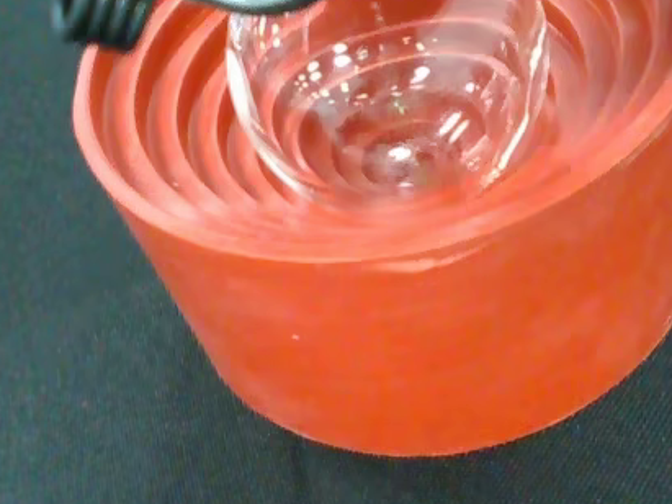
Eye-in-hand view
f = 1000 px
<question>The point at (26, 326) and the stand at (443, 297): distance? (Unit: centimeters) A rough figure will do.</question>
<answer>10 cm</answer>
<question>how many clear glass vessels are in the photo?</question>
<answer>there is one clear glass vessel.</answer>
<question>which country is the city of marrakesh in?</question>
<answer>morocco</answer>
<question>Checking: how far is the flask at (394, 74) from my camera right now? (Unit: centimeters) A rough figure will do.</question>
<answer>15 cm</answer>
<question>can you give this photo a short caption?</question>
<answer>a clear, rounded glass vessel sits in a ridged orange-red holder on a dark cloth.</answer>
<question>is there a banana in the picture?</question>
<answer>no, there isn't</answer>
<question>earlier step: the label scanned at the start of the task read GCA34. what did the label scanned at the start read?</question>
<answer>GCA34</answer>
